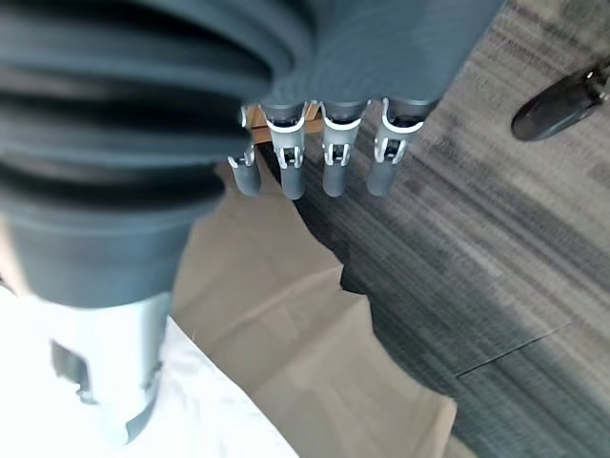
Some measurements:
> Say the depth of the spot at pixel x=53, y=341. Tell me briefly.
Close to 7.8 cm.
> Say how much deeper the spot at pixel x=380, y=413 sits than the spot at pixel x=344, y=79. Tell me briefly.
The spot at pixel x=380, y=413 is farther by 40.4 cm.
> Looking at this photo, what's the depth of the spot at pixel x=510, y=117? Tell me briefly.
It's roughly 52.5 cm from the lens.
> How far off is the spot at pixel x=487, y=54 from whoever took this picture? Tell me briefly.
52.0 cm from the camera.
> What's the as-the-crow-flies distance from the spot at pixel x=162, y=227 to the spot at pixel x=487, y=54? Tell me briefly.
Around 67.1 cm.
